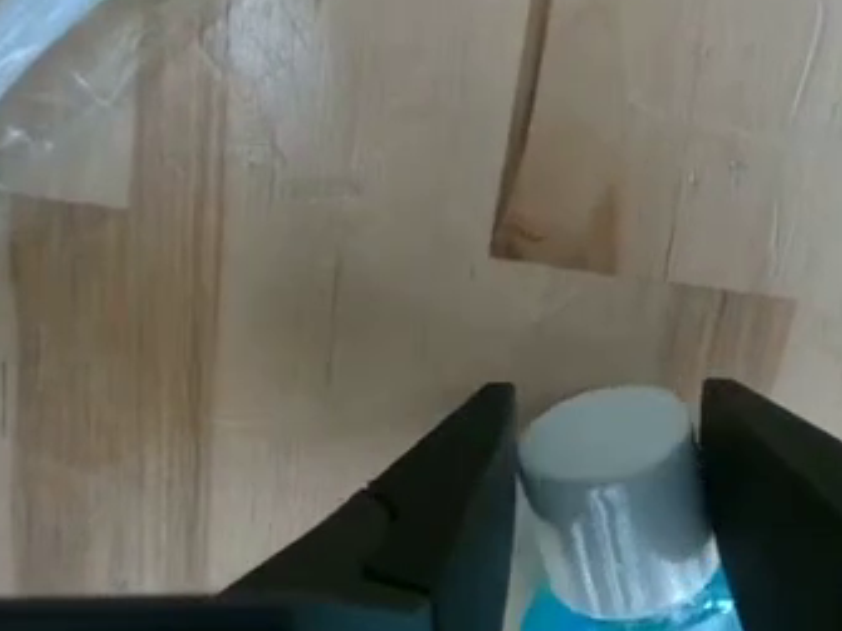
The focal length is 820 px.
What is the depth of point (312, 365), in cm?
10.6
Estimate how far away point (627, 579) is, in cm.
9.9
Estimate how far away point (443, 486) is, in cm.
7.6
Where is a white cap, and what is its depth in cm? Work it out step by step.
Location: (609, 468)
Opposite edges: (594, 394), (639, 616)
Size in the image = sqrt((639 - 594)^2 + (616 - 394)^2) = 227 px
Real size ≈ 2.8 cm
Depth = focal length * real size / size in the image = 820 * 2.8 / 227 = 10.1 cm
